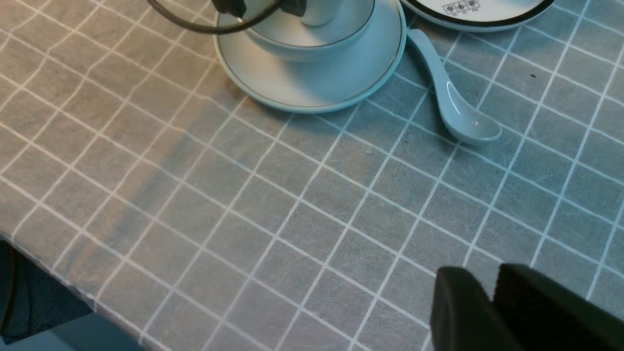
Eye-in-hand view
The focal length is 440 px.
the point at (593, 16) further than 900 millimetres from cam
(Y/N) N
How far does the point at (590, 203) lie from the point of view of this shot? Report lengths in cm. ~38.5 centimetres
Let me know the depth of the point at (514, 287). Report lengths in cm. ~9.5 centimetres
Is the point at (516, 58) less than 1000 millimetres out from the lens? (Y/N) Y
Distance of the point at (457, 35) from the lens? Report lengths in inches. ~17.5 inches
